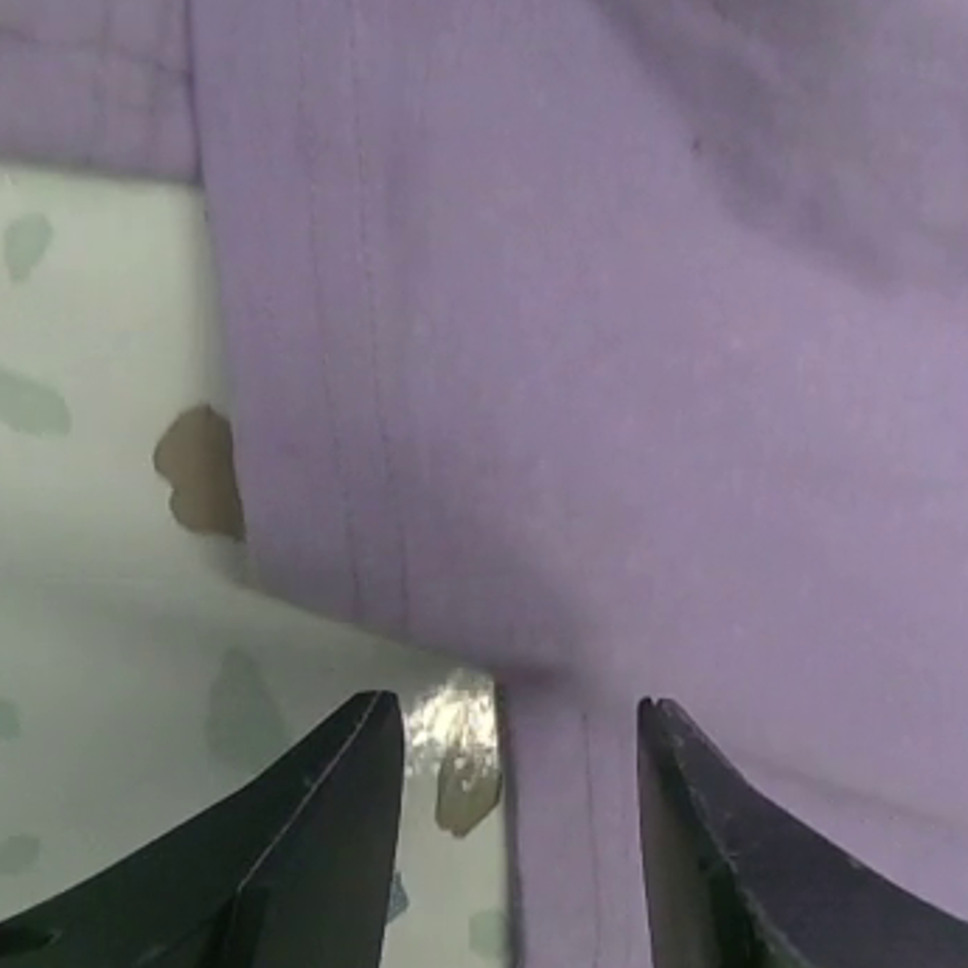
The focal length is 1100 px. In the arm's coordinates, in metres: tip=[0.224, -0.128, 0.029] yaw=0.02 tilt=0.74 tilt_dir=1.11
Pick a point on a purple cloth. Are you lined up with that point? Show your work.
Purple cloth: pixel (859, 310)
Going straight down, the gripper lands at: (462, 672)
Offset right in the picture ≈ 0.071 m
Offset up in the picture ≈ 0.057 m
Picture right, in the arm's axes = (cos(yaw), sin(yaw)) = (cos(0.02), sin(0.02)) = (1.000, 0.020)
Picture up, in the arm's axes = (-sin(yaw), cos(yaw)) = (-0.020, 1.000)
Move = offset right × picture right + offset up × picture up = 0.071 × (1.000, 0.020) + 0.057 × (-0.020, 1.000) = (0.070, 0.058) m
New position = tip + move = (0.224, -0.128) + (0.070, 0.058) = (0.294, -0.070) m
Distance to move = √(0.070² + 0.058²) = 0.091 m
Lined up (within 0.02 m)? 0.091 ≥ 0.02, so no
